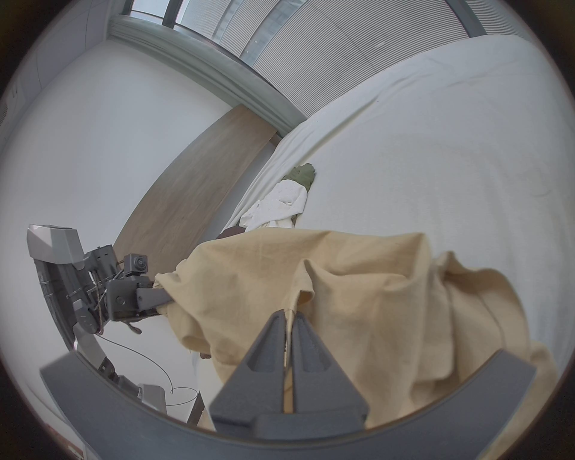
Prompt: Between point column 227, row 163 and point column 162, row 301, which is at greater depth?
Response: point column 227, row 163

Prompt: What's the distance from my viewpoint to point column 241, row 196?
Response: 966mm

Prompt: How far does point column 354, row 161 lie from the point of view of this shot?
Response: 269mm

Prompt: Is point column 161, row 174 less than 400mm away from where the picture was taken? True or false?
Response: false

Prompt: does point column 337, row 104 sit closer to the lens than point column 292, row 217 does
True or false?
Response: false

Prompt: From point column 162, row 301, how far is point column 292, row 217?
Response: 258mm

